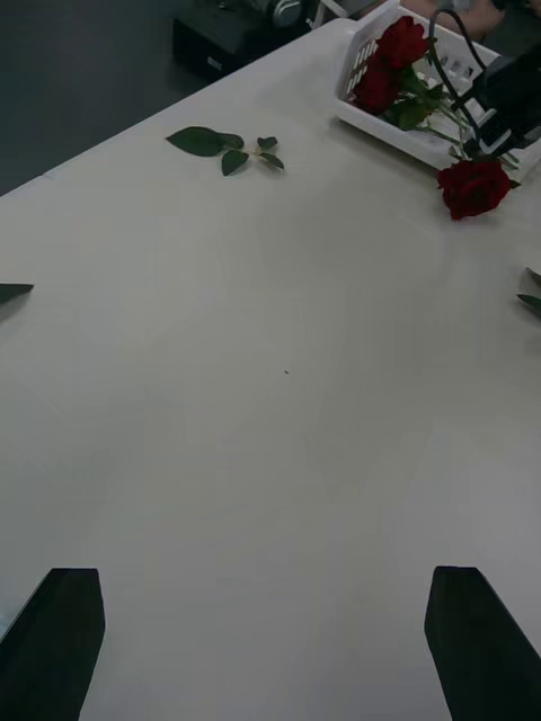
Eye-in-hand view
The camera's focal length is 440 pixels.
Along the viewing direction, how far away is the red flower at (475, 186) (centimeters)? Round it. 61 cm
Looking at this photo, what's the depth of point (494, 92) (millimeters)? 568 mm
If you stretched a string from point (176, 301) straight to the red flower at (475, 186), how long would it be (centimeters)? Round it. 46 cm
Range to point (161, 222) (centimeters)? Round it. 50 cm
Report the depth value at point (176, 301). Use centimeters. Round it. 44 cm
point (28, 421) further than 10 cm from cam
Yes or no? yes
